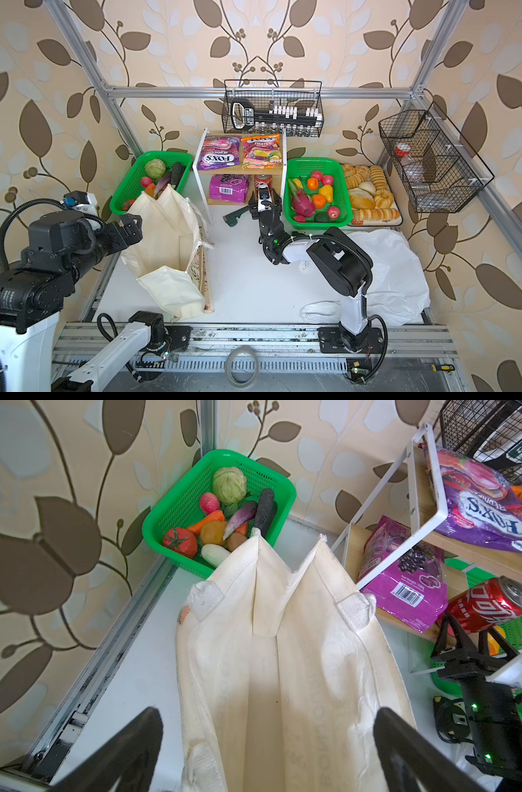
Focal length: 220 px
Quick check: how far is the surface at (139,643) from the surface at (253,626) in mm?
Measured point to point, the surface at (139,643) and the surface at (253,626) are 231 millimetres apart.
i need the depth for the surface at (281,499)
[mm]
The z-distance from the camera to the surface at (281,499) is 614 millimetres.
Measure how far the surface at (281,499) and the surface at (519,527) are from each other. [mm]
The vector from the surface at (281,499) to the surface at (519,527) has a length of 478 millimetres.
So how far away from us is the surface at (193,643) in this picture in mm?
The z-distance from the camera to the surface at (193,643) is 242 millimetres.
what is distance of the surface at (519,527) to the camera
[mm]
From where the picture was taken, the surface at (519,527) is about 240 millimetres away.
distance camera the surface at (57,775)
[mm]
The estimated depth of the surface at (57,775) from the camera is 347 millimetres.
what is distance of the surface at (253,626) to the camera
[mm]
Seen from the camera, the surface at (253,626) lies at a depth of 459 millimetres.
